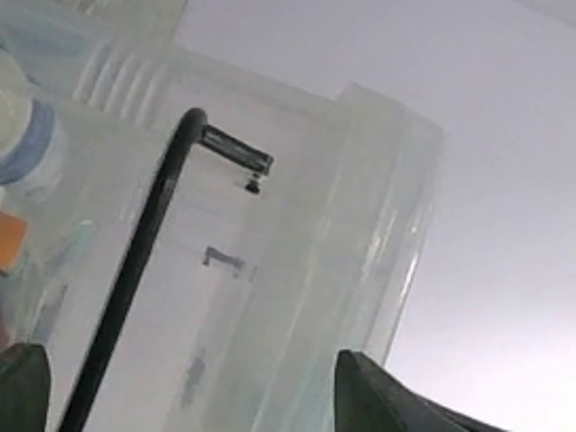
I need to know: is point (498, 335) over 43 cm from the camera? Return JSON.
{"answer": true}
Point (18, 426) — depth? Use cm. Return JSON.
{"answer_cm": 12.3}
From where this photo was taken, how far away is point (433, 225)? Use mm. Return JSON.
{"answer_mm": 855}
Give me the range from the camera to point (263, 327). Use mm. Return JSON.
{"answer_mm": 173}
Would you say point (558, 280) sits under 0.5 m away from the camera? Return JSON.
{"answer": false}
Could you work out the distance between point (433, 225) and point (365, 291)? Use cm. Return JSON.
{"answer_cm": 69.1}
